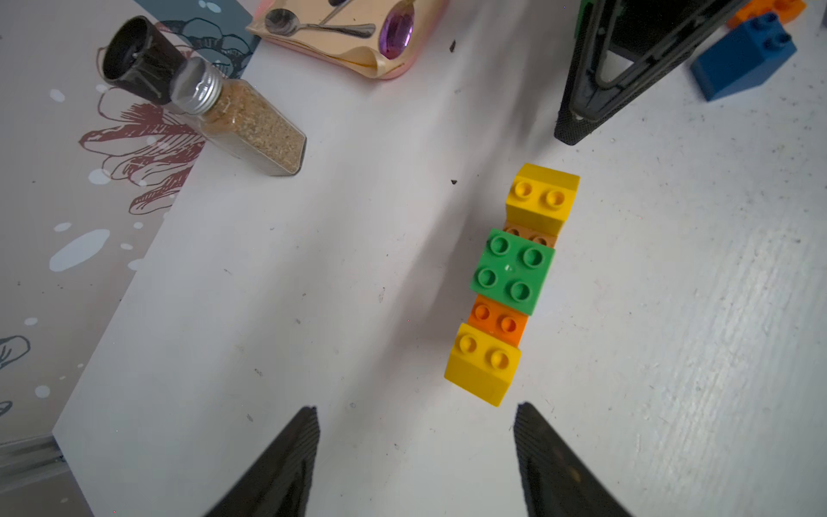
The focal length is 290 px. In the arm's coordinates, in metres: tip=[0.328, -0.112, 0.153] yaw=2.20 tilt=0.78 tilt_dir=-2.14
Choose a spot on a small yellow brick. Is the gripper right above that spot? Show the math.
Small yellow brick: pixel (483, 361)
Where the gripper would land: (452, 385)
Gap right in the image ≈ 0.017 m
Gap up in the image ≈ 0.012 m
Image right, in the arm's axes = (cos(yaw), sin(yaw)) = (cos(2.20), sin(2.20)) = (-0.589, 0.808)
Image up, in the arm's axes = (-sin(yaw), cos(yaw)) = (-0.808, -0.589)
Move = gap right × image right + gap up × image up = 0.017 × (-0.589, 0.808) + 0.012 × (-0.808, -0.589) = (-0.020, 0.007) m
Target = tip + move = (0.328, -0.112) + (-0.020, 0.007) = (0.308, -0.105) m
Distance to move = √((-0.020)² + 0.007²) = 0.021 m
Lined up (within 0.02 m)? 0.021 ≥ 0.02, so no
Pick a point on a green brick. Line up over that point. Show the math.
Green brick: pixel (515, 263)
Where the gripper would land: (452, 385)
Gap right in the image ≈ 0.036 m
Gap up in the image ≈ 0.056 m
Image right, in the arm's axes = (cos(yaw), sin(yaw)) = (cos(2.20), sin(2.20)) = (-0.589, 0.808)
Image up, in the arm's axes = (-sin(yaw), cos(yaw)) = (-0.808, -0.589)
Move = gap right × image right + gap up × image up = 0.036 × (-0.589, 0.808) + 0.056 × (-0.808, -0.589) = (-0.066, -0.004) m
Target = tip + move = (0.328, -0.112) + (-0.066, -0.004) = (0.262, -0.116) m
Distance to move = √((-0.066)² + (-0.004)²) = 0.066 m
Lined up already (within 0.02 m)? 0.066 ≥ 0.02, so no
